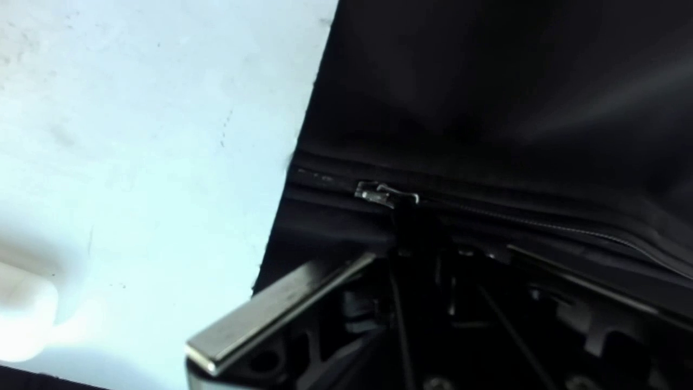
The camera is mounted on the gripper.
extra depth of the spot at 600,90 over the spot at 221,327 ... 6.2 cm
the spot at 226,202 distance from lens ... 16.3 cm
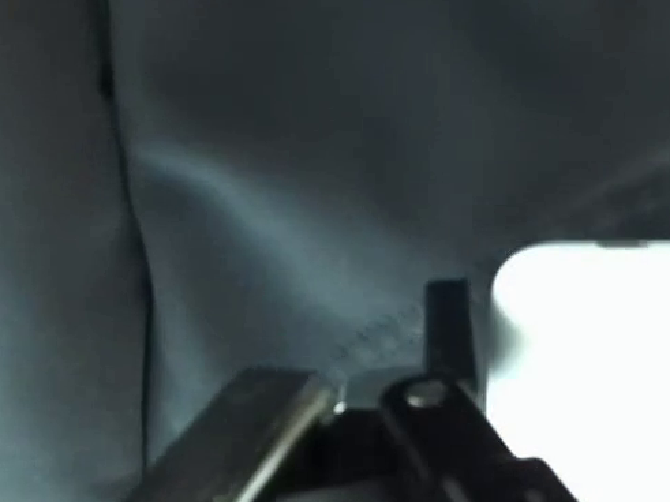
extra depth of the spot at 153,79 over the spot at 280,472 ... 6.7 cm
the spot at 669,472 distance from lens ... 17.2 cm
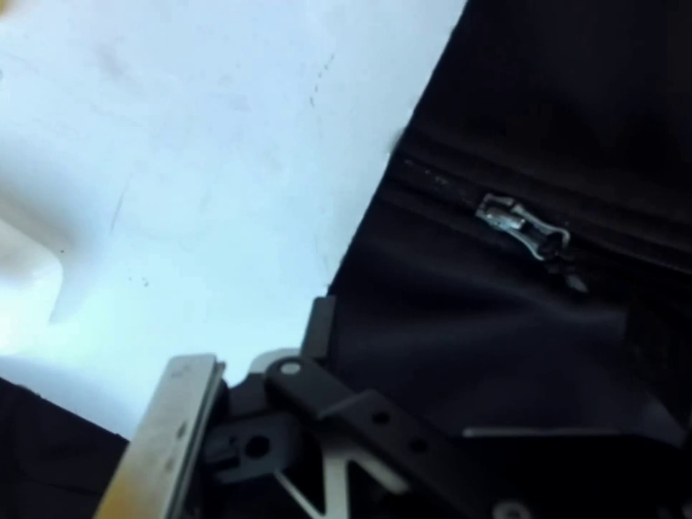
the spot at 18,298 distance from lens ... 17.6 cm
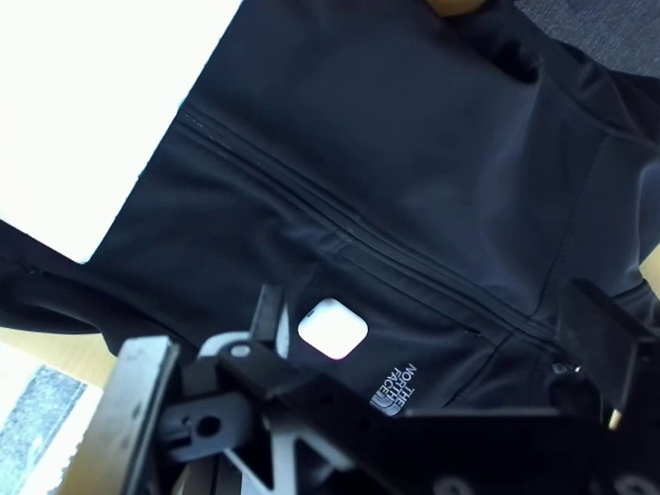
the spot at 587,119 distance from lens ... 39.7 cm
